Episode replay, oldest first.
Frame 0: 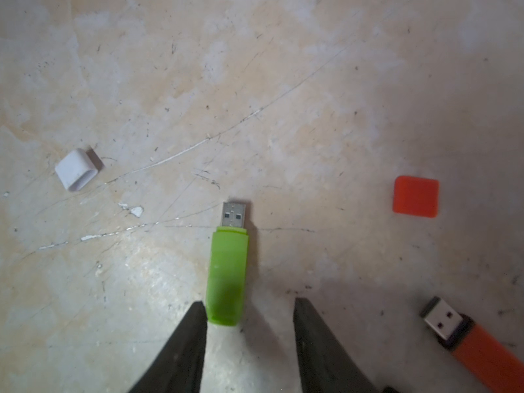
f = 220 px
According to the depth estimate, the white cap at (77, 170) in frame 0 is 12 cm from the camera.
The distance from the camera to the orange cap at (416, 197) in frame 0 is 11 cm.
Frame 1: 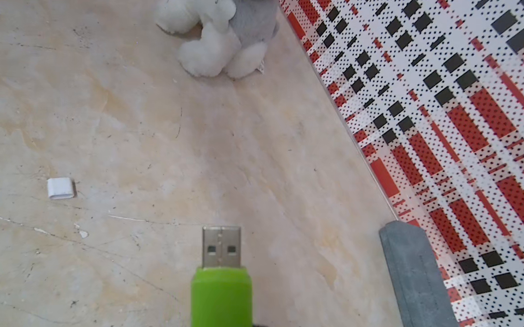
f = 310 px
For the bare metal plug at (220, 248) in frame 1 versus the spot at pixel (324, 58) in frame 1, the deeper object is the spot at pixel (324, 58) in frame 1.
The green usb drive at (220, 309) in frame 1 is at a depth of 9 cm.
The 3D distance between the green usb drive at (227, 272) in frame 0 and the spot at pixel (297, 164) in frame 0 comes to 6 cm.
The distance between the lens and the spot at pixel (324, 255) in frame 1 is 40 cm.
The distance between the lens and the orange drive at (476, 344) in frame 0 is 10 cm.
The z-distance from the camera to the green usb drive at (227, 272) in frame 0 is 11 cm.
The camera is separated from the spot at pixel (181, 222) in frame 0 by 12 cm.
